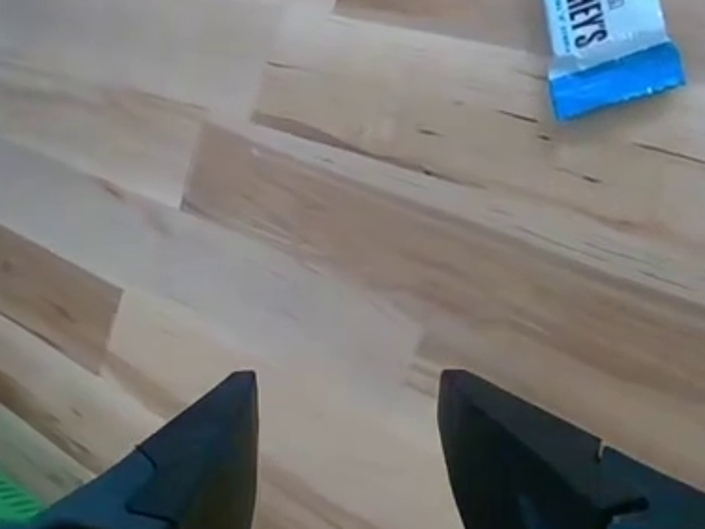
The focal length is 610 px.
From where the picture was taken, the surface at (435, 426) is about 209 mm away.
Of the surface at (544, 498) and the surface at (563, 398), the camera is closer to the surface at (544, 498).
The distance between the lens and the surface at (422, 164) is 215 mm.
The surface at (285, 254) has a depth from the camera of 236 mm.
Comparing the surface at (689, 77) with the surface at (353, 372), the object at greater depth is the surface at (353, 372).
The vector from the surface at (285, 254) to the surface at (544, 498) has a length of 175 mm.
